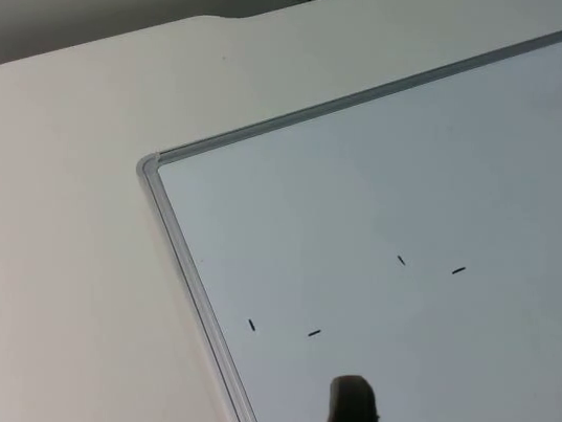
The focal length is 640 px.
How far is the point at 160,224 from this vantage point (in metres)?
0.53

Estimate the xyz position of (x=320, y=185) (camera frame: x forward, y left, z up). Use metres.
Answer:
(0.549, -0.034, 0.022)

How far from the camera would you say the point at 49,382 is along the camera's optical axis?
439 mm

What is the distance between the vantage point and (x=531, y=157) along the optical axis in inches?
21.85

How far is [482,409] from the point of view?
0.40 m

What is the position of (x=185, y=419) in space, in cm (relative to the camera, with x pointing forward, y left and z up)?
(41.4, 6.2, -13.5)

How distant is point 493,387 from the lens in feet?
1.35

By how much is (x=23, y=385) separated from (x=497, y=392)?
1.036 ft

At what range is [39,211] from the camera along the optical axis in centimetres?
55.6

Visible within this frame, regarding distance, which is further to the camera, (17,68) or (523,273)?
(17,68)

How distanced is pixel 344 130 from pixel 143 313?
25.3 centimetres

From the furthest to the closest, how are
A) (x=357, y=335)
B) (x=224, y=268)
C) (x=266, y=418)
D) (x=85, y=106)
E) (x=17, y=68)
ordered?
(x=17, y=68), (x=85, y=106), (x=224, y=268), (x=357, y=335), (x=266, y=418)

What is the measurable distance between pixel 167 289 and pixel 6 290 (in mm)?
125

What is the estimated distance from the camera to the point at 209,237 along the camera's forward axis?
0.52 metres

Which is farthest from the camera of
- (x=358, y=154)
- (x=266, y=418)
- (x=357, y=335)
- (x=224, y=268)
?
(x=358, y=154)

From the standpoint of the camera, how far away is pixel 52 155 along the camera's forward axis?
60.6 centimetres

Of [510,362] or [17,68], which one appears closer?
[510,362]

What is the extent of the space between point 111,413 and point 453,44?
504mm

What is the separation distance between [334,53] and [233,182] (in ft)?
0.71

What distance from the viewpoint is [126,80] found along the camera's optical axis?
0.68m

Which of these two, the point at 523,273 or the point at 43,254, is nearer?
the point at 523,273

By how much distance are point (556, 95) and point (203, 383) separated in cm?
42.5

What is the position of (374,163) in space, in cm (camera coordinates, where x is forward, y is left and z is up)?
(56.3, -8.2, 4.1)
